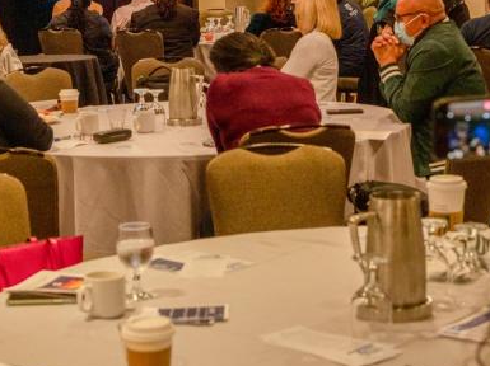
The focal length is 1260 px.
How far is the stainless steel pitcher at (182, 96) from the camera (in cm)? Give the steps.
Edges: (184, 67), (184, 126)
Real span ≈ 28.8 cm
Span in the image = 126 - 67 = 59 px
Depth = focal length · real span / span in the image = 1260 · 28.8 / 59 = 615.1 cm
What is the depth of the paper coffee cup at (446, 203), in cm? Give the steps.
Edges: (449, 173), (449, 227)
Real span ≈ 13.6 cm
Span in the image = 227 - 173 = 54 px
Depth = focal length · real span / span in the image = 1260 · 13.6 / 54 = 317.3 cm
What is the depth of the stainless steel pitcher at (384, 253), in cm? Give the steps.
Edges: (382, 184), (394, 323)
Real span ≈ 30.1 cm
Span in the image = √((394 - 382)² + (323 - 184)²) = 140 px
Depth = focal length · real span / span in the image = 1260 · 30.1 / 140 = 270.9 cm
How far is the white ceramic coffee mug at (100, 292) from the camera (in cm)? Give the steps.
Edges: (103, 270), (103, 319)
Real span ≈ 11.0 cm
Span in the image = 319 - 270 = 49 px
Depth = focal length · real span / span in the image = 1260 · 11.0 / 49 = 282.9 cm
